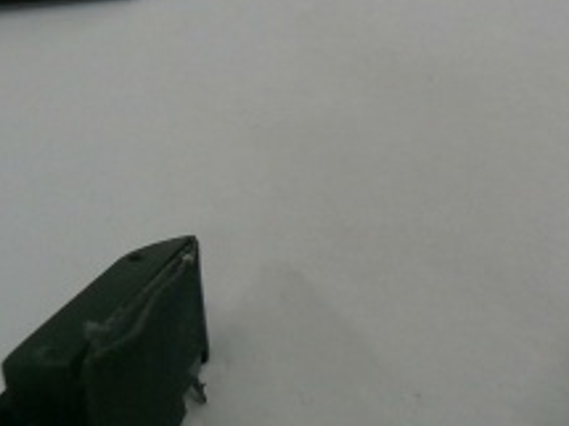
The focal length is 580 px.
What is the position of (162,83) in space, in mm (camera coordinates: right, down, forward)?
(-27, -29, 139)

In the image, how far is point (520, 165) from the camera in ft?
0.376

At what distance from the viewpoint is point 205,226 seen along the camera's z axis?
0.388 feet

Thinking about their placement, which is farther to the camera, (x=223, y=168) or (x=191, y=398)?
(x=223, y=168)

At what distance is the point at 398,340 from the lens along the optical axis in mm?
100

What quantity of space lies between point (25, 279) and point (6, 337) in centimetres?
1.1

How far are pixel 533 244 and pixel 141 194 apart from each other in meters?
0.079

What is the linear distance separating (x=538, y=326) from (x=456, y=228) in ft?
0.080

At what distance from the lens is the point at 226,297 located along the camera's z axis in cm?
11.0

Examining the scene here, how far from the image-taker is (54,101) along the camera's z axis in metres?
0.141

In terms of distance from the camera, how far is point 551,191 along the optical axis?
4.34 inches

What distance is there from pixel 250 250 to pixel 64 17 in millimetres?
83

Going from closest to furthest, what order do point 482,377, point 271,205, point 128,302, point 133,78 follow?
point 128,302 < point 482,377 < point 271,205 < point 133,78

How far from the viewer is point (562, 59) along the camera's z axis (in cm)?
12.7

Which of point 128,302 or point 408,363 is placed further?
point 408,363

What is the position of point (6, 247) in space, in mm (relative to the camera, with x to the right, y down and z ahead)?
(-53, 7, 123)

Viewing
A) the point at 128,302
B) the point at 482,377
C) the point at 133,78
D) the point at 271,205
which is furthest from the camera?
the point at 133,78

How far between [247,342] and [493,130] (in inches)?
2.66

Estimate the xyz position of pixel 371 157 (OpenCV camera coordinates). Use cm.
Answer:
(1.9, -1.2, 12.1)

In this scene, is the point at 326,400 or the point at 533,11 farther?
the point at 533,11

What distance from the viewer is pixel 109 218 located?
123 millimetres

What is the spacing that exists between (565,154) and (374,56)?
49mm

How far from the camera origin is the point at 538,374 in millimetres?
93
